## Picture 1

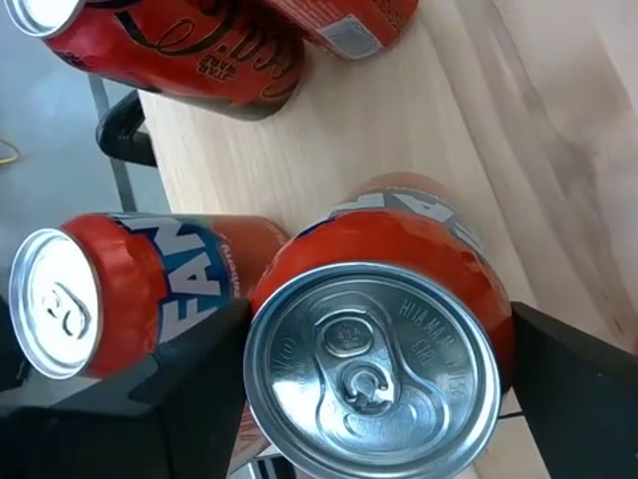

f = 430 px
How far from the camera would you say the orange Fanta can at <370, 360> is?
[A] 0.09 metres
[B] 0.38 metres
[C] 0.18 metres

[A] 0.09 metres

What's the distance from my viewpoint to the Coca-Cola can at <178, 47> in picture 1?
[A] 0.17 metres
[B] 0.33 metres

[A] 0.17 metres

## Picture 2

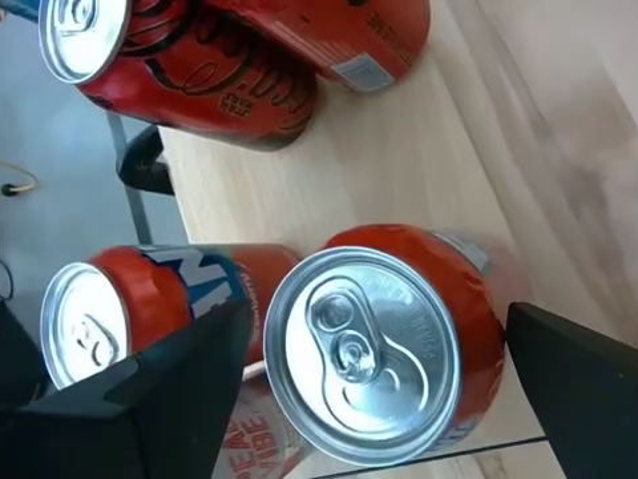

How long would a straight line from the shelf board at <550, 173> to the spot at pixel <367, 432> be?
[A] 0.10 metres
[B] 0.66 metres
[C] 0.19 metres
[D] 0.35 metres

[C] 0.19 metres

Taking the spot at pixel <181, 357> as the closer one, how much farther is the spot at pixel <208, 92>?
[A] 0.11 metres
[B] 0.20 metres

[A] 0.11 metres

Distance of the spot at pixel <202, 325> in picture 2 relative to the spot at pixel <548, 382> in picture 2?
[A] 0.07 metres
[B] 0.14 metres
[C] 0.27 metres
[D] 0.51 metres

[A] 0.07 metres

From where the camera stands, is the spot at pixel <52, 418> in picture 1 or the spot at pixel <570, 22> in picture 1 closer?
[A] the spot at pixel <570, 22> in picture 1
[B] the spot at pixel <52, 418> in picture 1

[B] the spot at pixel <52, 418> in picture 1

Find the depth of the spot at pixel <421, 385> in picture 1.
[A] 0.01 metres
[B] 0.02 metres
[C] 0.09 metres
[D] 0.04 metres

[C] 0.09 metres

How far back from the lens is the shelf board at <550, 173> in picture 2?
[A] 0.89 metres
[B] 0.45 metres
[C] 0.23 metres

[C] 0.23 metres

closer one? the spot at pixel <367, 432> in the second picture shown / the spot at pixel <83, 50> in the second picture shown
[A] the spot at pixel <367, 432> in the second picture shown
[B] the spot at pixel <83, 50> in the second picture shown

[A] the spot at pixel <367, 432> in the second picture shown

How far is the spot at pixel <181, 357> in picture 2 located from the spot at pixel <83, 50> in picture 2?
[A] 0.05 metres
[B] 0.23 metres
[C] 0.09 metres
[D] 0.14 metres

[D] 0.14 metres

